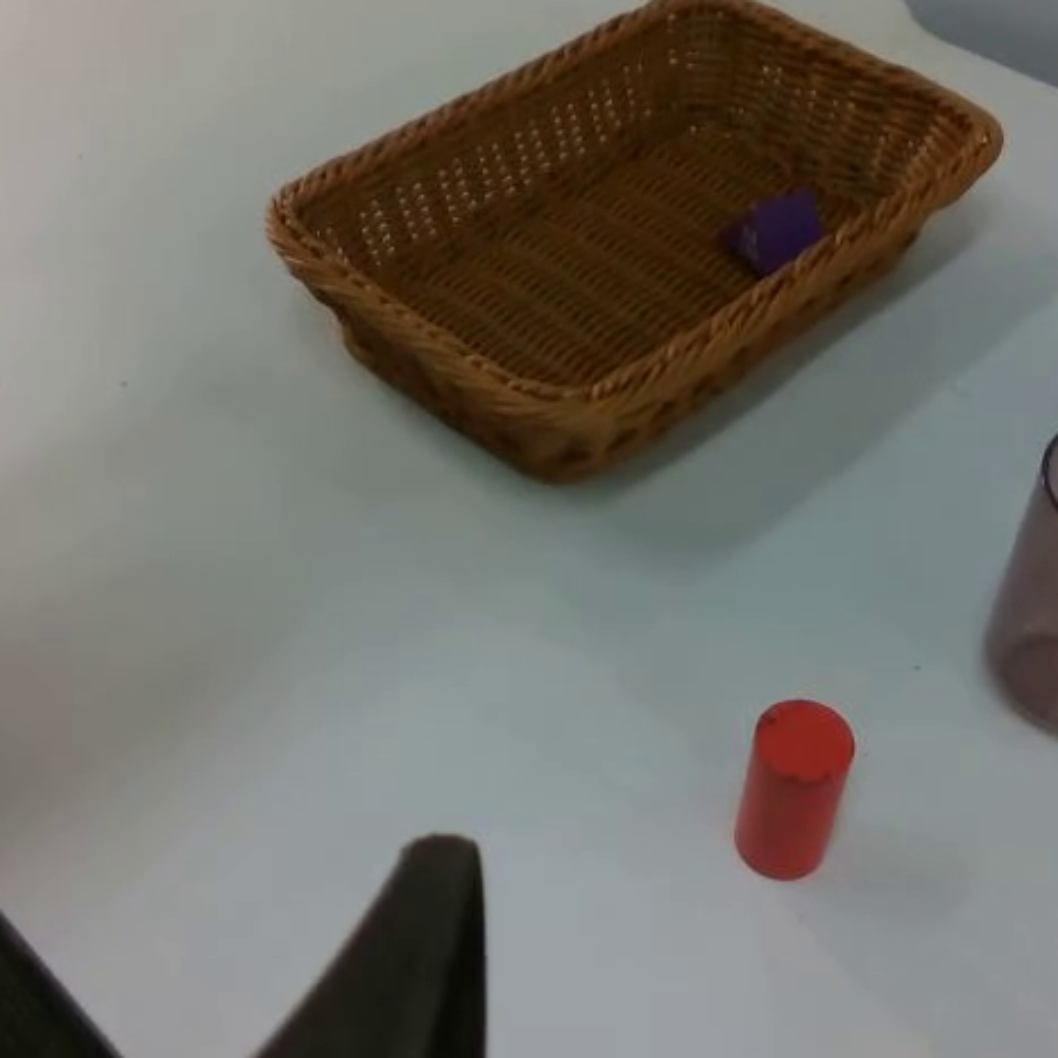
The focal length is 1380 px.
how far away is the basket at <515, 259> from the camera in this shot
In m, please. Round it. About 0.64 m
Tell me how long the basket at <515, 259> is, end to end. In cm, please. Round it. About 29 cm
